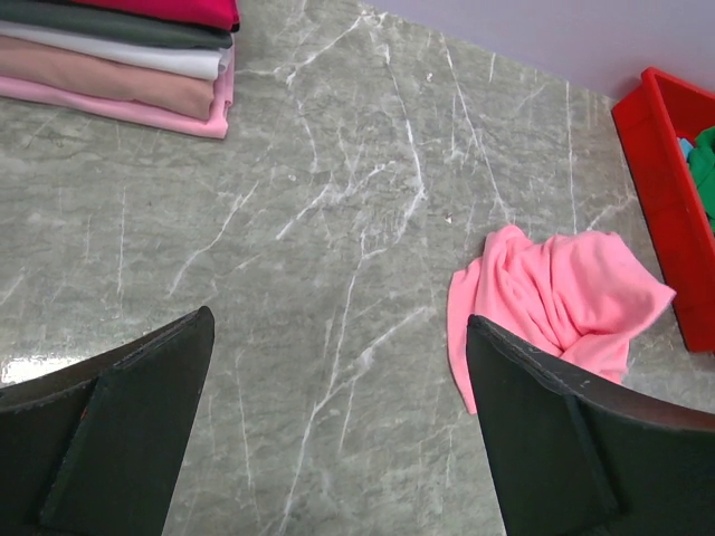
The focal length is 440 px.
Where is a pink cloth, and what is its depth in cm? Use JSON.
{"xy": [577, 296], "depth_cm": 43.2}
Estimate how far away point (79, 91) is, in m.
0.331
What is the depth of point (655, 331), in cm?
56.9
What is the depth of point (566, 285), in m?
0.437
